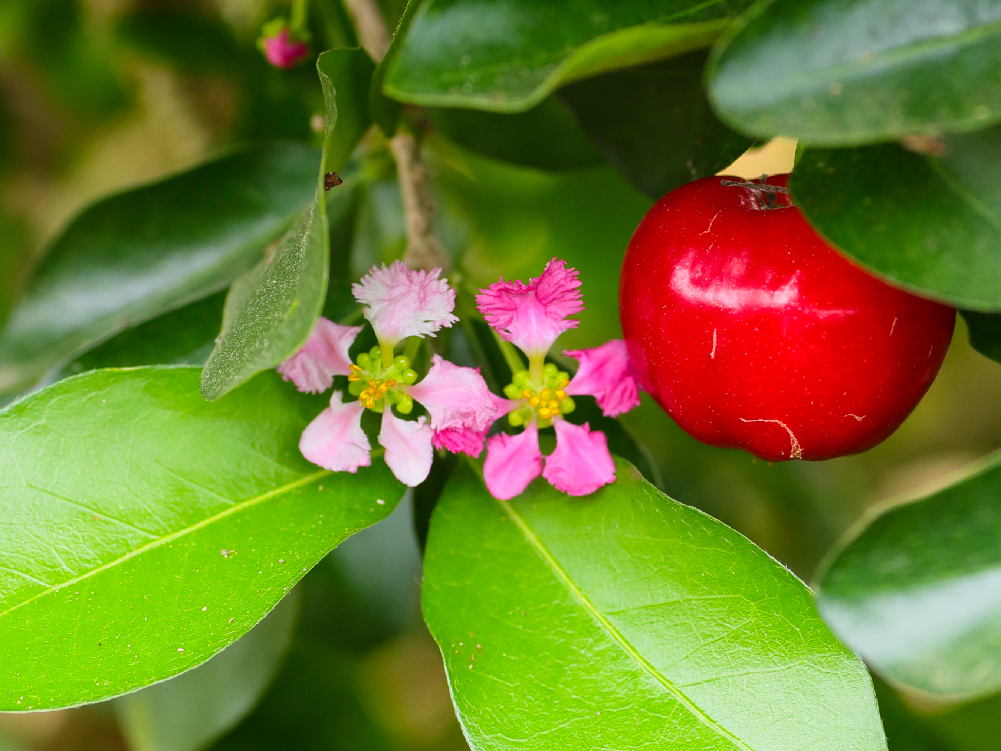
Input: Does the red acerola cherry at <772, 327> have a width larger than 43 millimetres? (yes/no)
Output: No
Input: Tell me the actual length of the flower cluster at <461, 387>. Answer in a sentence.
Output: The span of the flower cluster at <461, 387> along its longest direction is 26 millimetres.
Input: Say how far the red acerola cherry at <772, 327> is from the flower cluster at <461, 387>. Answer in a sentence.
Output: As the crow flies, the red acerola cherry at <772, 327> to the flower cluster at <461, 387> is 24 millimetres.
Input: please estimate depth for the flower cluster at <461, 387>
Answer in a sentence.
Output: The depth at the flower cluster at <461, 387> is 151 millimetres.
